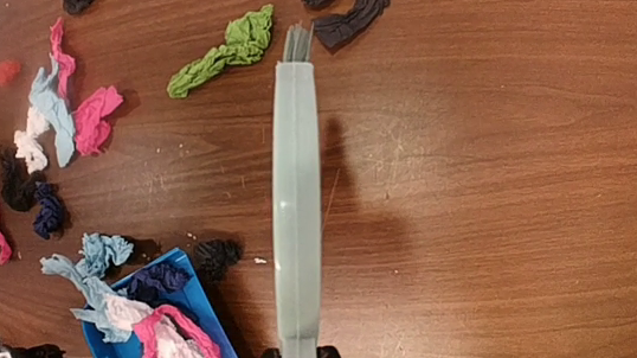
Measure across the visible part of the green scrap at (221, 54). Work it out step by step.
Physical size ≈ 9.3 cm
Edges: (170, 82), (271, 27)
Size in pixels = √((271 - 170)² + (82 - 27)²) = 115 px
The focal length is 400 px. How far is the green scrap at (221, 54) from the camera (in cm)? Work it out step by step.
Distance = focal length · physical size / size in pixels = 400 · 9.3 / 115 = 32.3 cm
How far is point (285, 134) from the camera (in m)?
0.09
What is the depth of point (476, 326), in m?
0.26
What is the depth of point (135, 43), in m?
0.34
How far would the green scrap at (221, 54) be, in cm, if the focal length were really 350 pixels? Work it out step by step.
Distance = focal length · physical size / size in pixels = 350 · 9.3 / 115 = 28.3 cm
